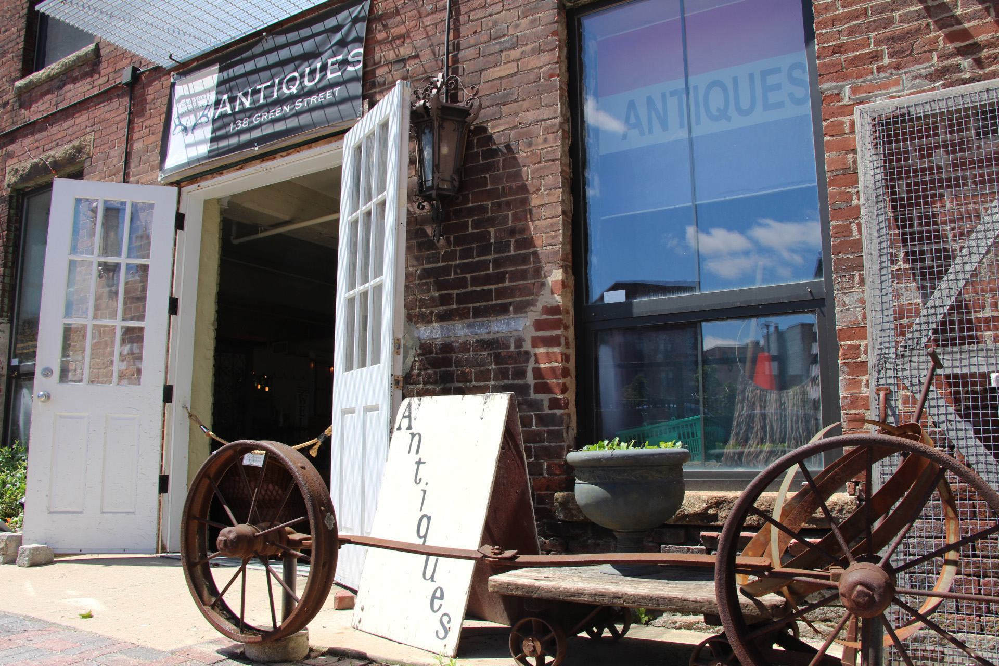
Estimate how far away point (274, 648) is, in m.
2.594
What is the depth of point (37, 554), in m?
4.598
